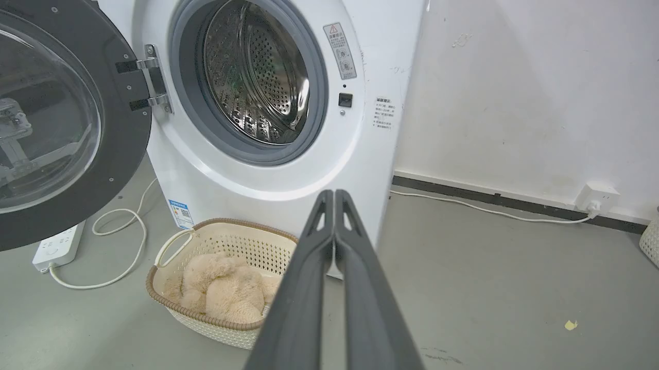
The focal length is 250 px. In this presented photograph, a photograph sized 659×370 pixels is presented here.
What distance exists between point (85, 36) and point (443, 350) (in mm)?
905

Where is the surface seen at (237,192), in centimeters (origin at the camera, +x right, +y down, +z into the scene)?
(-21.8, 2.6, 60.0)

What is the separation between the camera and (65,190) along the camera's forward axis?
1.456 ft

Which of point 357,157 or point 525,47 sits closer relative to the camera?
point 357,157

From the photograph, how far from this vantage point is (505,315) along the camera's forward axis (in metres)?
0.608

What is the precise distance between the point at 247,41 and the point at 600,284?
1174 millimetres

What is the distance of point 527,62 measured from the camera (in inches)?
28.08

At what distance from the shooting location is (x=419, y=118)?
89.4 centimetres

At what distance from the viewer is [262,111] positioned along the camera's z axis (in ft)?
2.629

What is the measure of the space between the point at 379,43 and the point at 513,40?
612 millimetres

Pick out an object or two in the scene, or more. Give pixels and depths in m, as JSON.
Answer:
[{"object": "wall socket", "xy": [597, 198], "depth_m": 0.806}, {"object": "power strip", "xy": [57, 246], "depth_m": 0.703}]

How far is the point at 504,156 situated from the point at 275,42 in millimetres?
834

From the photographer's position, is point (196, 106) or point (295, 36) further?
point (196, 106)

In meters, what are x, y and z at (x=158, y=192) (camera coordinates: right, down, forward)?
(-0.664, 0.044, 0.977)

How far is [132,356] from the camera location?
0.502 meters

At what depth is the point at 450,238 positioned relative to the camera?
82.3 cm

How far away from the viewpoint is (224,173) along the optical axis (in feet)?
1.983
